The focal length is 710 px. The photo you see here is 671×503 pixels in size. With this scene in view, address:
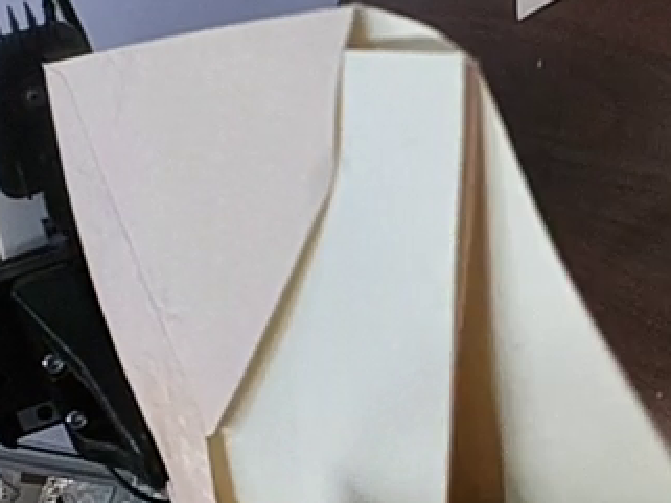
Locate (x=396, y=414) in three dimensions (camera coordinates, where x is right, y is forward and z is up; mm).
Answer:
(7, 86, -20)

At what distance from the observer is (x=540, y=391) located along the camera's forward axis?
0.070 m

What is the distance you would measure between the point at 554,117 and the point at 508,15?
0.092 m

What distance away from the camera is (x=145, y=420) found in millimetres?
162

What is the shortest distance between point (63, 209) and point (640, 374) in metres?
0.228

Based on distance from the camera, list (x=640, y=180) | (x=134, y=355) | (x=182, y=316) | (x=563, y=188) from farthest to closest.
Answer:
(x=563, y=188)
(x=640, y=180)
(x=134, y=355)
(x=182, y=316)

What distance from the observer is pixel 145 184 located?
0.126m

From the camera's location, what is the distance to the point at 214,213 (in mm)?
109

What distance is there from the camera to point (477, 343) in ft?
0.244

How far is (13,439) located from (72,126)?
136 mm

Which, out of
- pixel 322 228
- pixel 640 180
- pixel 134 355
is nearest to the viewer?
pixel 322 228

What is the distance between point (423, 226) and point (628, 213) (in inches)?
9.84

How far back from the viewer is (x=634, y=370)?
0.274 meters

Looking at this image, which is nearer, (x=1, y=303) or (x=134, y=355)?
(x=134, y=355)

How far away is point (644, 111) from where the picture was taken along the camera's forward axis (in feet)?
0.965

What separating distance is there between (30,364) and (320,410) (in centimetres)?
15.7

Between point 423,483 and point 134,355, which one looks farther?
point 134,355

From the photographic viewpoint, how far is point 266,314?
0.104 metres

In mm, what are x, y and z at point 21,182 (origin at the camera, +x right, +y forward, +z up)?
(-94, 199, 19)

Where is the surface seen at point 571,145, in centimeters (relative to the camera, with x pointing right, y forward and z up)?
(11.7, 33.7, 5.2)

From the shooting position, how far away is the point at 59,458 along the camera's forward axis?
812 mm

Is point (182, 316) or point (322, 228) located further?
point (182, 316)

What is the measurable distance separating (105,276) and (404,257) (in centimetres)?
9.6
